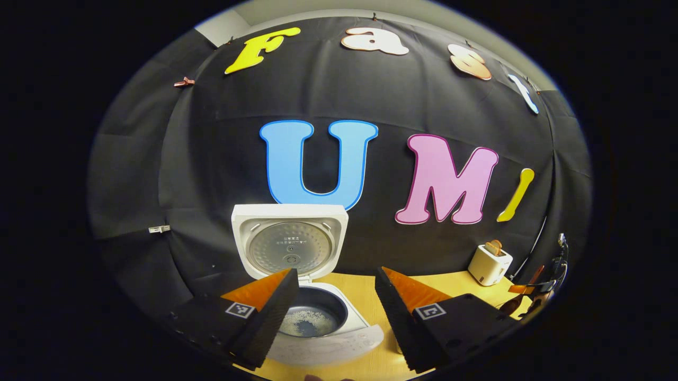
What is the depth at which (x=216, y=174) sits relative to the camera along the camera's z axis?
1.585 feet

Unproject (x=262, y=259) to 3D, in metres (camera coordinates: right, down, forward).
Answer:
(-0.167, 0.163, 0.325)

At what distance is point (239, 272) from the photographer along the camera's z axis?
631mm

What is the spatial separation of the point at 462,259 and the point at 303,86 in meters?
0.941

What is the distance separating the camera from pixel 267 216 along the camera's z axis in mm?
277

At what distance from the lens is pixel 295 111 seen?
0.408m

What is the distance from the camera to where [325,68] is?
0.370 meters

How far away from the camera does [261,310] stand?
0.068m

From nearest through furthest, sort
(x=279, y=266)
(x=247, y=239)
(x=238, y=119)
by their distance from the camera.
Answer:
(x=247, y=239), (x=279, y=266), (x=238, y=119)

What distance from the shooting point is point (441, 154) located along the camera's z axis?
0.398 meters

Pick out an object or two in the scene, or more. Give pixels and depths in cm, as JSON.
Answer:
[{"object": "rice cooker", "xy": [312, 317], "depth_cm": 33.8}]

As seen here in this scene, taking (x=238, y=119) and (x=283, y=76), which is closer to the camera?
(x=283, y=76)

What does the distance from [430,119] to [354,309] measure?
1.912 feet

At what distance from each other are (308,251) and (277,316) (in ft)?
0.942

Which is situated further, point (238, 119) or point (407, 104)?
point (238, 119)

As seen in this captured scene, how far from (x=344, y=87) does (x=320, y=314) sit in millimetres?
714

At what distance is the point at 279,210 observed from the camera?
0.296 metres

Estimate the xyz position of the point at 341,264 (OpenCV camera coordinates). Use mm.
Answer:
(12, 294, 579)
